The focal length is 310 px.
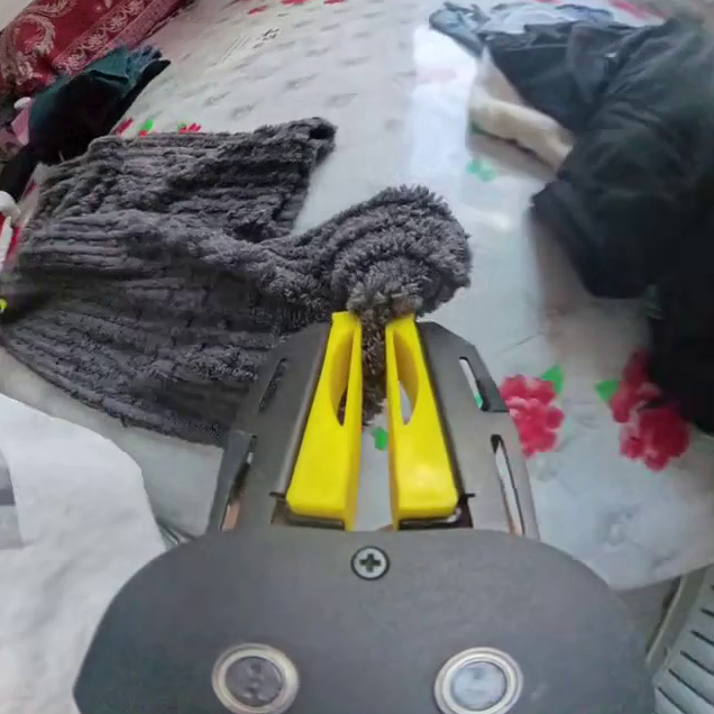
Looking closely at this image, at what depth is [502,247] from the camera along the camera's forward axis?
0.33m

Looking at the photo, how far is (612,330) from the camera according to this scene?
285 millimetres

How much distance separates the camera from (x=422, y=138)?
1.233 feet

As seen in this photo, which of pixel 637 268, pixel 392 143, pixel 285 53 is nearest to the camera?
pixel 637 268

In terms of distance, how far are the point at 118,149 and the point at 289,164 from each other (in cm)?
43.6

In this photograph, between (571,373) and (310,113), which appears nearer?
(571,373)

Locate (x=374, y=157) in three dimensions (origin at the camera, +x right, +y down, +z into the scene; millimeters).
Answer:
(24, -272, 380)

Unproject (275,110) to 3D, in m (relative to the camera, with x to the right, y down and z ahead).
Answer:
(-0.149, -0.435, 0.446)

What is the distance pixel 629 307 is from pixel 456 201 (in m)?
0.25

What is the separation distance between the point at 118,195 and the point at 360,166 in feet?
1.42

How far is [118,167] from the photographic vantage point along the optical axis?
0.45 m

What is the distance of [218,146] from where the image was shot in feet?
1.38

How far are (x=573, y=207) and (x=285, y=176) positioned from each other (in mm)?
341

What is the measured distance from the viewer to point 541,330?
0.984 feet

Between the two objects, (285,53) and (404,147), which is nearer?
(404,147)

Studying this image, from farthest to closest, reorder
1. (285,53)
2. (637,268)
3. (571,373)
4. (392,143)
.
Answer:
(285,53) > (392,143) > (571,373) > (637,268)

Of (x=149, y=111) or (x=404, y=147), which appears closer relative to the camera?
(x=404, y=147)

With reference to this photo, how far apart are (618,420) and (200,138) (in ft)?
2.42

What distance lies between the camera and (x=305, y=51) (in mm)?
496

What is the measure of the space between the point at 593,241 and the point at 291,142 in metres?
0.37

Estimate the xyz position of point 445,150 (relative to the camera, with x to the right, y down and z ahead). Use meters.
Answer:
(0.122, -0.280, 0.365)

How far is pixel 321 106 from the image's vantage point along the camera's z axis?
0.43 m

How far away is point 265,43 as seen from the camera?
546 millimetres
